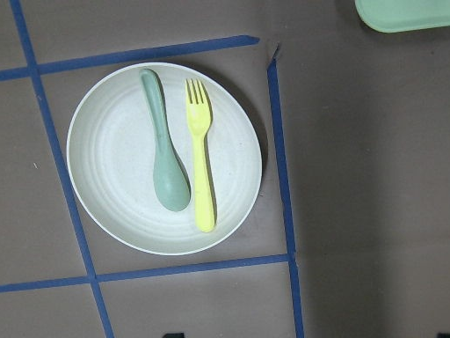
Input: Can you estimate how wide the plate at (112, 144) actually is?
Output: 20 centimetres.
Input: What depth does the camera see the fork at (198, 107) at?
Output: 42 centimetres.
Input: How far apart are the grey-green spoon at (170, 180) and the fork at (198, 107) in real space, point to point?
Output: 8 centimetres.
